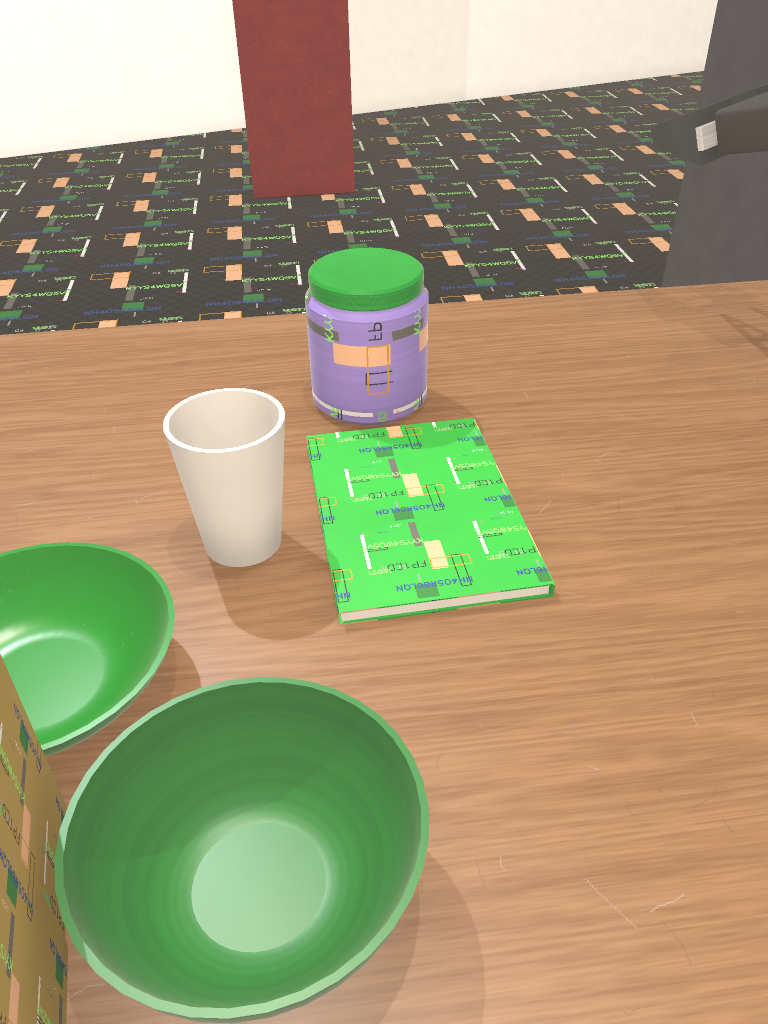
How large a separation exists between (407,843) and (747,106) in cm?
55.8

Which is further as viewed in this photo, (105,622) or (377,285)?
(377,285)

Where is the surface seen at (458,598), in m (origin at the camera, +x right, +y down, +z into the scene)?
(0.042, 0.049, 0.479)

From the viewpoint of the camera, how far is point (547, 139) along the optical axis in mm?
3547

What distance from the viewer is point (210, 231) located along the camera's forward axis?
2.759m

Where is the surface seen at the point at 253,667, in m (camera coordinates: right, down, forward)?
(-0.069, 0.083, 0.449)

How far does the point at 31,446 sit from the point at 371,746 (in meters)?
0.391

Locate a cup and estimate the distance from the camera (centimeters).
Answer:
(231,477), 46.2 centimeters

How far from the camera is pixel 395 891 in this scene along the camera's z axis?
1.053ft

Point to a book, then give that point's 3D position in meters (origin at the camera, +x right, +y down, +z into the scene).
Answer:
(420,522), at (0.023, 0.007, 0.527)

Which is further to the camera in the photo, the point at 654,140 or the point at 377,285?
the point at 654,140

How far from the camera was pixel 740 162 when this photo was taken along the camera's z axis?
162.2 centimetres

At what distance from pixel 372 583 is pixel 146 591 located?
125mm

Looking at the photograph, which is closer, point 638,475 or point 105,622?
point 105,622

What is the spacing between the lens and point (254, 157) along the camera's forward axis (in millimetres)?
2920

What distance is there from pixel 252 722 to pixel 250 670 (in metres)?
0.069

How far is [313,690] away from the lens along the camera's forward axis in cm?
37.2

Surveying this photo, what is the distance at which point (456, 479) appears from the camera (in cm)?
56.2

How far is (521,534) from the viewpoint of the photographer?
1.694 ft
